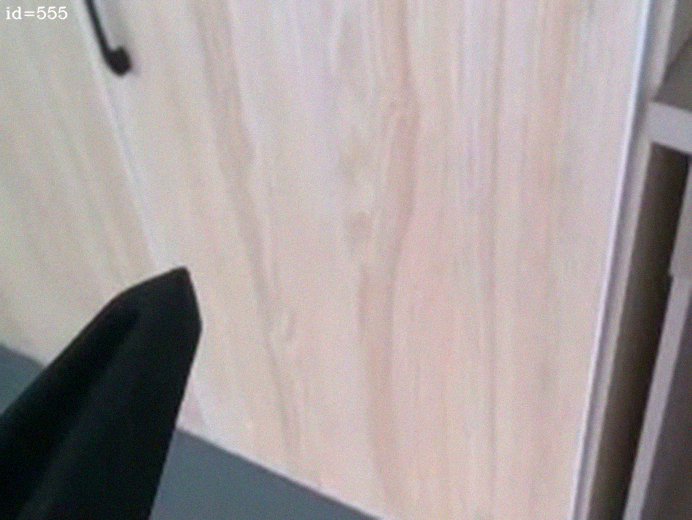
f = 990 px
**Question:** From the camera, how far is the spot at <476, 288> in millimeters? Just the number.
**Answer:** 767

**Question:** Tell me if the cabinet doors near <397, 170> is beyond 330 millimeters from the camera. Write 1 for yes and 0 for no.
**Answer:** 1

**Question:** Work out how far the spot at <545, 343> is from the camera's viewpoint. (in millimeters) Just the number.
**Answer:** 764

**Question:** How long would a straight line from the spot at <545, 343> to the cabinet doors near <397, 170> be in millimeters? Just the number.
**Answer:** 178

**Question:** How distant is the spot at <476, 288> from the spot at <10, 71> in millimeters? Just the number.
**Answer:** 453

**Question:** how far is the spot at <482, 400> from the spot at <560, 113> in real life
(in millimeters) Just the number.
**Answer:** 320

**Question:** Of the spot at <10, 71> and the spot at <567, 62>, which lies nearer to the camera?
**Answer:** spot at <567, 62>

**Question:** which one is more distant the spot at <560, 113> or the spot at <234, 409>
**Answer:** spot at <234, 409>

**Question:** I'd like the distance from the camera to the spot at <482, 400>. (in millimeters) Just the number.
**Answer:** 856

